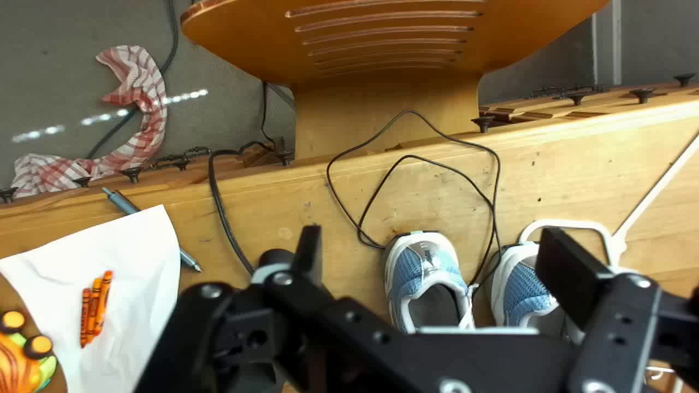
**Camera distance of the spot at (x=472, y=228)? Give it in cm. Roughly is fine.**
Close to 47 cm.

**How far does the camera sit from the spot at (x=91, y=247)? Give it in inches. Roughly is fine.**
Somewhere near 18 in.

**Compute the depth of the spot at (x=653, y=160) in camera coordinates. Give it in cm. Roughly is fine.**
It's 45 cm away.

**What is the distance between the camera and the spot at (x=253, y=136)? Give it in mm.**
1157 mm or so.

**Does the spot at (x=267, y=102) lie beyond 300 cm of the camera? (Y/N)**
N

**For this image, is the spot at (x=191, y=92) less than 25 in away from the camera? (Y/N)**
N

